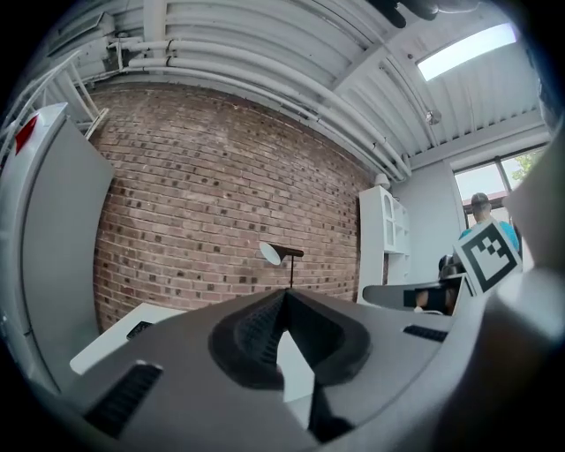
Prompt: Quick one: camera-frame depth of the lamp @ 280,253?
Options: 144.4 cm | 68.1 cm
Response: 68.1 cm

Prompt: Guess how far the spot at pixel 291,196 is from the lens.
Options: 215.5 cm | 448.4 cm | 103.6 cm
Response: 103.6 cm

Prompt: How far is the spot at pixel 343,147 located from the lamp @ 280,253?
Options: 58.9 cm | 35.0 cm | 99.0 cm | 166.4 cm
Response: 166.4 cm

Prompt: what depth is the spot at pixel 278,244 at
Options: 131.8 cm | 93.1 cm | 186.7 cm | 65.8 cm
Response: 93.1 cm

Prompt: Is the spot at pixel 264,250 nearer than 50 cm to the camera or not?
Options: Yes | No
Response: No

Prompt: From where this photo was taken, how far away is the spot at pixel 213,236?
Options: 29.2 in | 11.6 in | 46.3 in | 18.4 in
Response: 29.2 in

